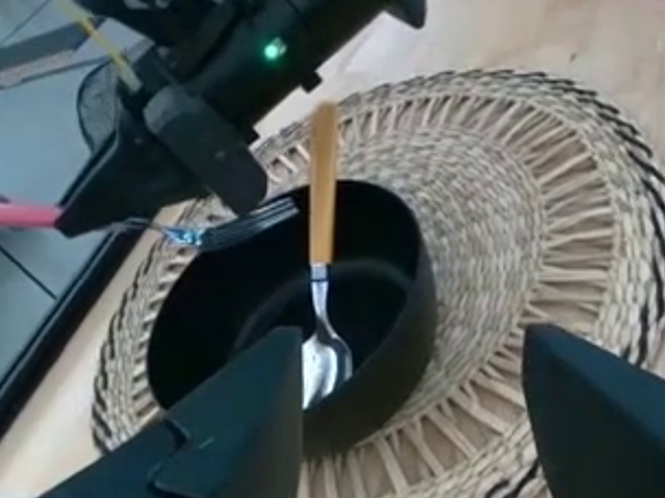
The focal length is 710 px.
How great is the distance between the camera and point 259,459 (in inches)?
2.98

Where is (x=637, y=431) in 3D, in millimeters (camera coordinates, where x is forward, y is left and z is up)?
(73, -31, -19)

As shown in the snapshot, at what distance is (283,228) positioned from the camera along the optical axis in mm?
420

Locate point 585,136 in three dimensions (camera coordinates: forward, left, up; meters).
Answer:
(0.415, -0.150, 0.067)

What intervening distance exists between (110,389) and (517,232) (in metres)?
0.279

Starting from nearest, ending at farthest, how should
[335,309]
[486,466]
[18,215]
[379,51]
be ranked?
[486,466]
[18,215]
[335,309]
[379,51]

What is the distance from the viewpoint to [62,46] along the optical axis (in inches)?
175.12

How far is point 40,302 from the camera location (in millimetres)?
2513

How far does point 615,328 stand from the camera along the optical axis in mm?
321

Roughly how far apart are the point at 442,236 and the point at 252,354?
0.330 metres

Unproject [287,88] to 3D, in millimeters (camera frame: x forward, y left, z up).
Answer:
(344, 22, 78)

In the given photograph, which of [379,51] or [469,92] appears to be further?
[379,51]

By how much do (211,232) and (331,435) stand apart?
0.491 ft

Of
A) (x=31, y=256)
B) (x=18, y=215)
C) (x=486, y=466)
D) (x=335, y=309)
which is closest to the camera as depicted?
(x=486, y=466)

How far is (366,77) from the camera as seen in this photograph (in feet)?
1.960

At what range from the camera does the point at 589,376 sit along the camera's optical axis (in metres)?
0.085

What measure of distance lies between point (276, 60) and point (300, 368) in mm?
255

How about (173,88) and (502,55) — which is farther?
(502,55)

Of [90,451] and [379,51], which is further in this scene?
[379,51]

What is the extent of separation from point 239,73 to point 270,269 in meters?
0.138

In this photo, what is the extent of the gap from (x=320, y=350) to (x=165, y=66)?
16.1cm

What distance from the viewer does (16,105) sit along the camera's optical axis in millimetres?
4153

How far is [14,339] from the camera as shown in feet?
7.920
